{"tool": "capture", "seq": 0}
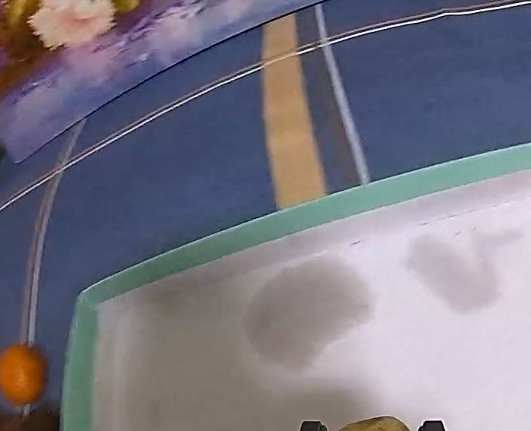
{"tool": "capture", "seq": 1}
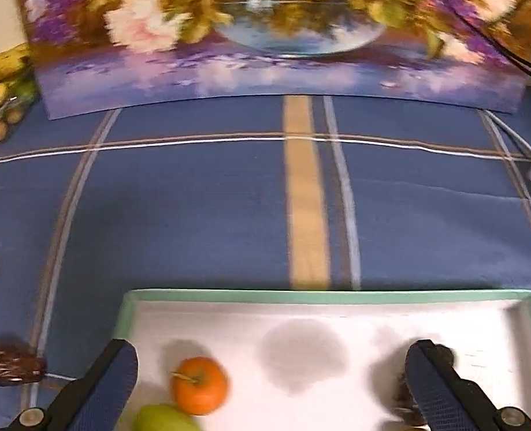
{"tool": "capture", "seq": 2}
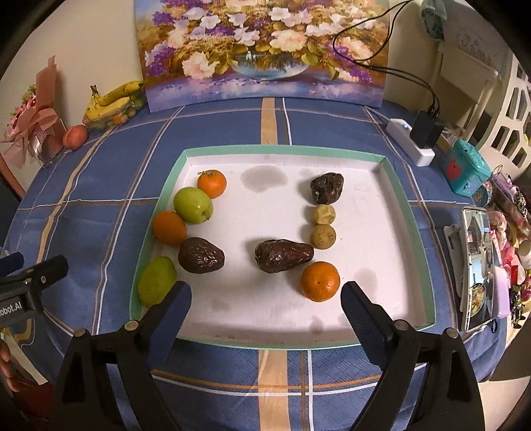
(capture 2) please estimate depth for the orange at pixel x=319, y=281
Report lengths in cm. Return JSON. {"answer_cm": 16}
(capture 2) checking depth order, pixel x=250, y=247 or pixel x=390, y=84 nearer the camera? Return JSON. {"answer": "pixel x=250, y=247"}
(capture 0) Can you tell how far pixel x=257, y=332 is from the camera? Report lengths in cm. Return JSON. {"answer_cm": 20}
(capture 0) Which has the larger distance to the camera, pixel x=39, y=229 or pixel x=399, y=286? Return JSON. {"answer": "pixel x=39, y=229"}
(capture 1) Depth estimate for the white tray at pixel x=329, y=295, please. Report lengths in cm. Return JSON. {"answer_cm": 21}
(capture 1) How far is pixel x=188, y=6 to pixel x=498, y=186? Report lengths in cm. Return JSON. {"answer_cm": 35}
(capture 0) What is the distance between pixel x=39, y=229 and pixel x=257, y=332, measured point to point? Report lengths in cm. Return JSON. {"answer_cm": 23}
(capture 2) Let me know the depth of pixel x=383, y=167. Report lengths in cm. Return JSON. {"answer_cm": 25}
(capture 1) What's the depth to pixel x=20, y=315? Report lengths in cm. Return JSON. {"answer_cm": 23}
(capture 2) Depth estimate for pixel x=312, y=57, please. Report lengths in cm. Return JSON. {"answer_cm": 32}
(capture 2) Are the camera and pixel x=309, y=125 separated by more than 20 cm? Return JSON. {"answer": true}
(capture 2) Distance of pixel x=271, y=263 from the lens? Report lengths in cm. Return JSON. {"answer_cm": 17}
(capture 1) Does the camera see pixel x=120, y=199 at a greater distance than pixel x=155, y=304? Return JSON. {"answer": true}
